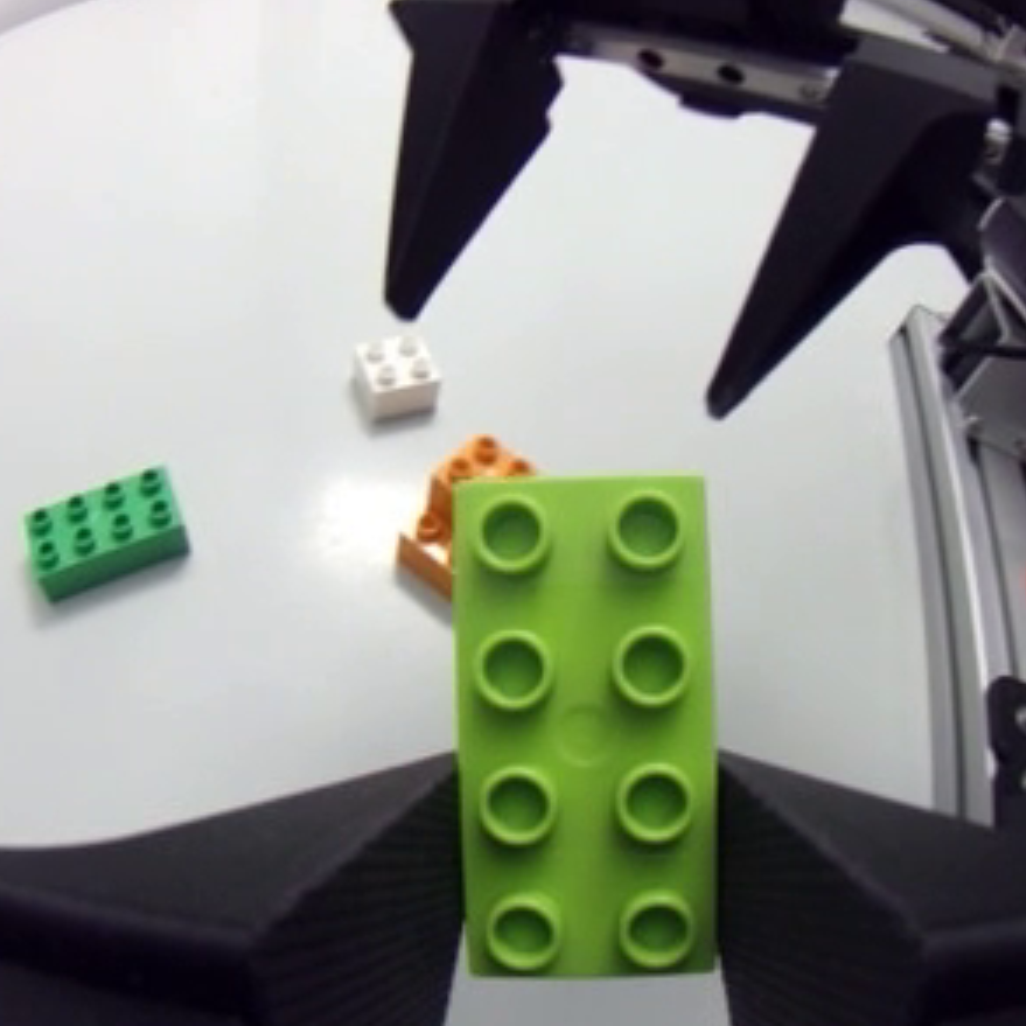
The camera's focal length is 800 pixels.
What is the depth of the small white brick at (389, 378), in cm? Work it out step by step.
True span ≈ 3.7 cm
Endpoints: (354, 387), (436, 367)
Apparent span = sqrt((436 - 354)^2 + (387 - 367)^2) = 84 px
Distance = focal length * true span / apparent span = 800 * 3.7 / 84 = 35.2 cm
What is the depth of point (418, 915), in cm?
7.7
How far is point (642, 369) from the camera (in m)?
0.409
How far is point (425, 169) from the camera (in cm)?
14.9
